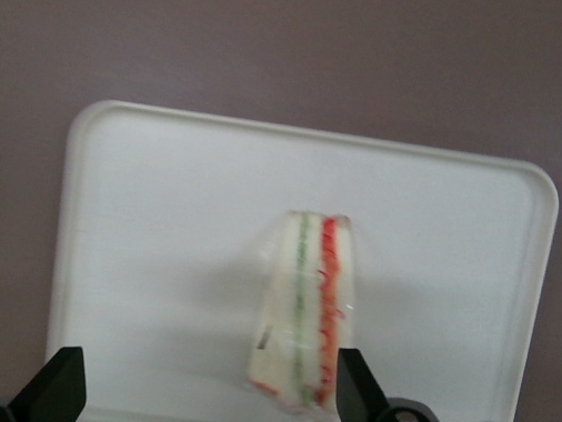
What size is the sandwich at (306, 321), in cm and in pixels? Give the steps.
Actual span ≈ 16.1 cm
Edges: (286, 407), (332, 217)
Apparent span = √((332 - 286)² + (407 - 217)²) = 195 px
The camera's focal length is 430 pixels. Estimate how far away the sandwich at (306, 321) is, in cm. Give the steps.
Depth = focal length × actual span / apparent span = 430 × 16.1 / 195 = 35.5 cm
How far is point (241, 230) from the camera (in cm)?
33.9
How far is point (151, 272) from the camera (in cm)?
34.2
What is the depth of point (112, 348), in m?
0.347
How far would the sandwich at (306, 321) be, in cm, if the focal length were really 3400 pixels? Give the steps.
Depth = focal length × actual span / apparent span = 3400 × 16.1 / 195 = 280.7 cm
